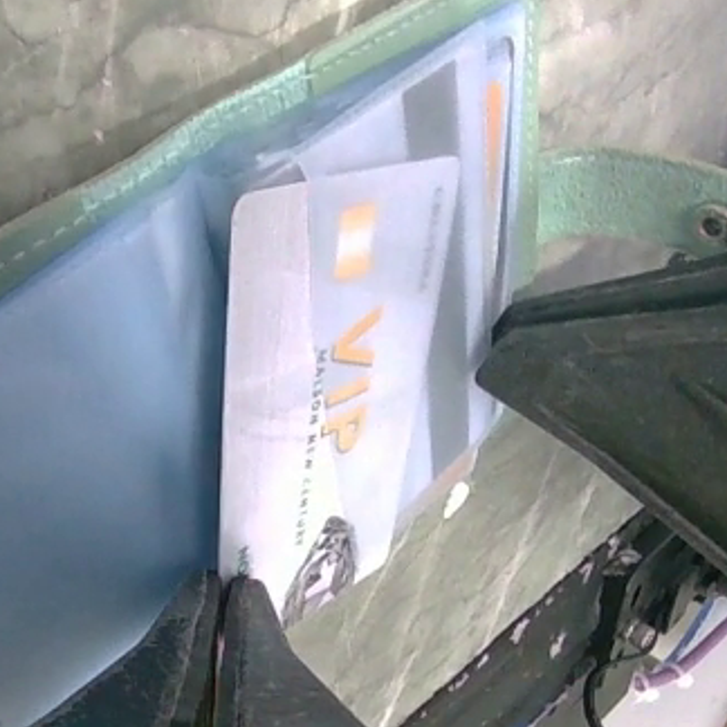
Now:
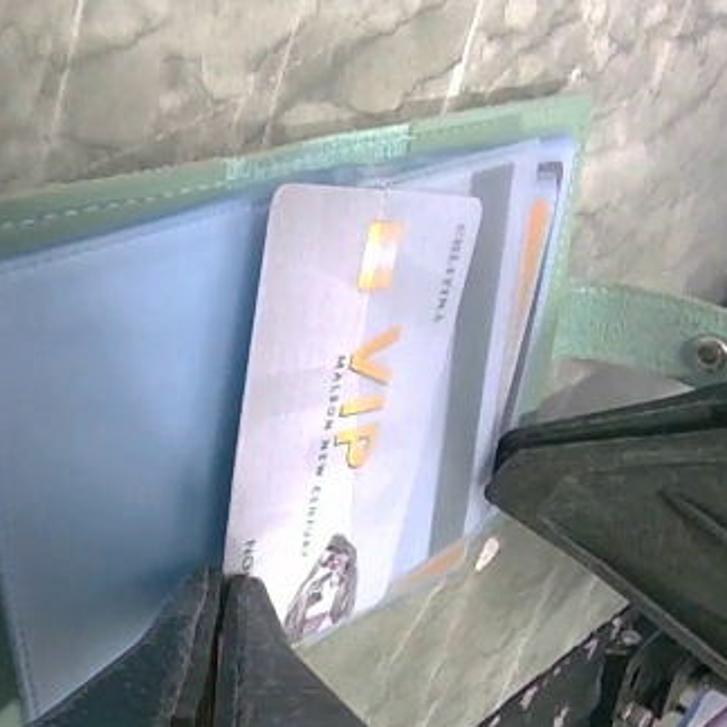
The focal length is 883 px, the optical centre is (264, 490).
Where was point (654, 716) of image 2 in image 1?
[658, 632]
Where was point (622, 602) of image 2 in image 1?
[621, 516]
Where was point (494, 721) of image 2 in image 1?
[483, 660]
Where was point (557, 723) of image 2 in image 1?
[554, 650]
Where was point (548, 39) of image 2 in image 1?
out of view
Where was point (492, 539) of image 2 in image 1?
[461, 483]
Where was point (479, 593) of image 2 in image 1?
[451, 540]
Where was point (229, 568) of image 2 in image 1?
moved
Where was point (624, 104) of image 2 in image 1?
out of view
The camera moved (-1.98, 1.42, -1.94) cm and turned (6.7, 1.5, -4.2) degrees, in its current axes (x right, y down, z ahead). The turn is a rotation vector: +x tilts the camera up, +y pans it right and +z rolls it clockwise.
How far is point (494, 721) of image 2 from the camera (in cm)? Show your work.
Same point in image 1: (483, 660)
Lens distortion: small
Without the rotation = (483, 660) rotated by (-6.7, -1.5, 4.2) degrees = (448, 784)
Shift in y = 784 − 721 = 63 px
Pixels from centre = 784 − 490 = 294 px
Depth = (focal length × move down − pixels from centre × move ahead) ÷ shift = (883 × 1.42 − 294 × (-1.94)) ÷ 63 = (1253.86 − (-570.36)) ÷ 63 = 1824.22 ÷ 63 = 29.0 cm
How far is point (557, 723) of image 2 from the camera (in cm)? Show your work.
Same point in image 1: (554, 650)
Lens distortion: small
Without the rotation = (554, 650) rotated by (-6.7, -1.5, 4.2) degrees = (520, 778)
Shift in y = 778 − 723 = 55 px
Pixels from centre = 778 − 490 = 288 px
Depth = (focal length × move down − pixels from centre × move ahead) ÷ shift = (883 × 1.42 − 288 × (-1.94)) ÷ 55 = (1253.86 − (-558.72)) ÷ 55 = 1812.58 ÷ 55 = 33.0 cm
